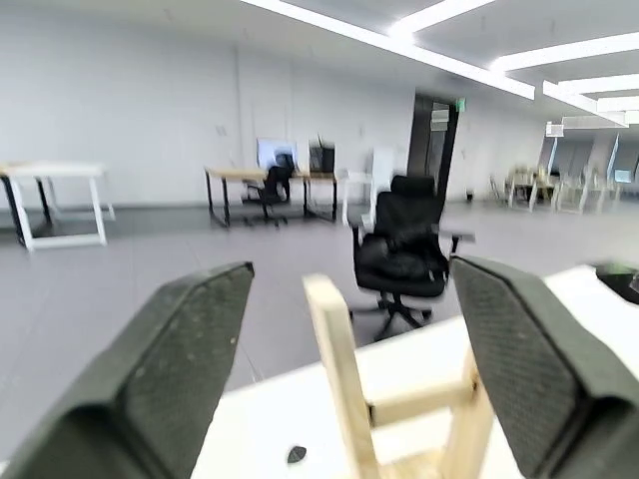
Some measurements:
Depth of the point at (21, 457) from the viewer? (in cm) Answer: The depth is 4.0 centimetres.
Depth estimate for the point at (211, 366), please. (in cm) Answer: Somewhere near 7.2 centimetres.
The point at (530, 382) — depth? (in cm) Answer: Estimated at 6.0 centimetres.
Can you tell me which is farther away, the point at (289, 459) or the point at (475, 276)? Answer: The point at (289, 459) is farther.
What's the camera depth reading for the point at (193, 363)? (in cm) Answer: Its depth is about 6.5 centimetres.
